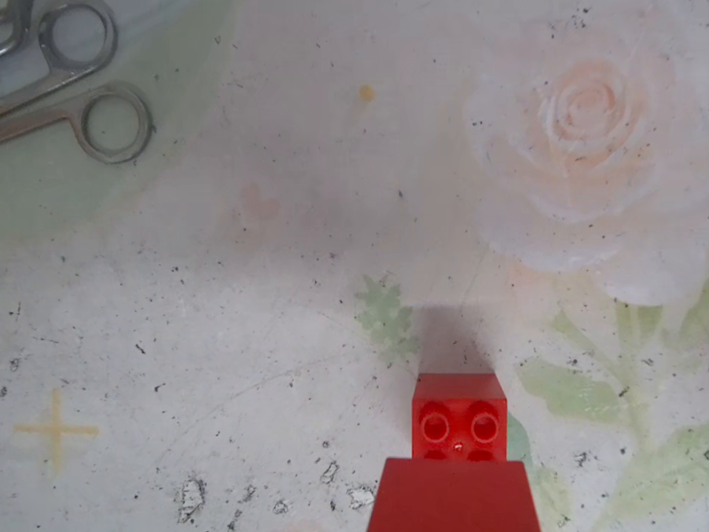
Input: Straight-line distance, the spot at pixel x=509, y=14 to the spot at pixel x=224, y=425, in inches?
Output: 8 in.
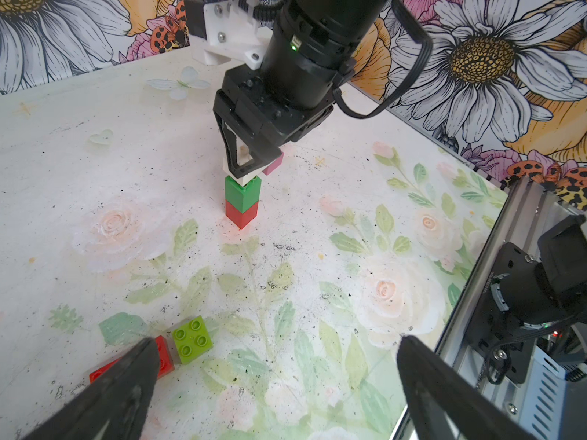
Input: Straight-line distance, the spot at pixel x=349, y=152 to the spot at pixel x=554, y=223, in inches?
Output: 16 in.
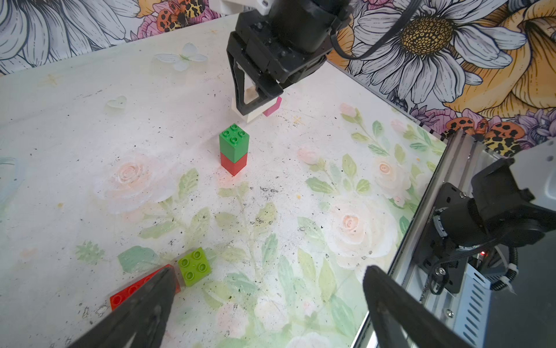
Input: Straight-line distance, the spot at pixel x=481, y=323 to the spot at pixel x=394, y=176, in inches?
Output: 9 in.
